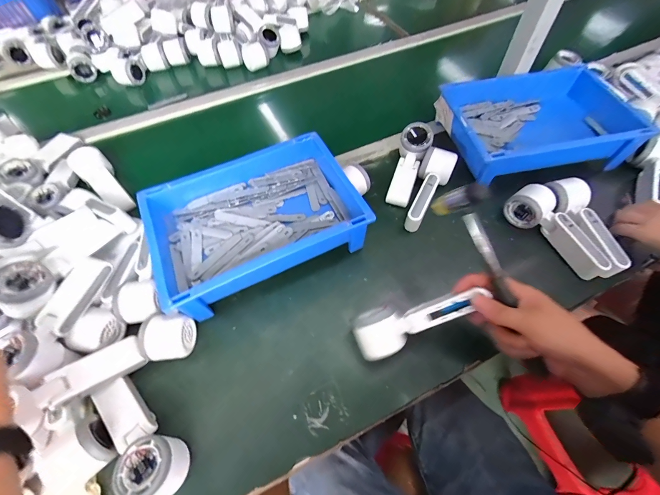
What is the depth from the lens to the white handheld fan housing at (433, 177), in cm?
52.5
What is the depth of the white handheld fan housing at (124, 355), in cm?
39.1
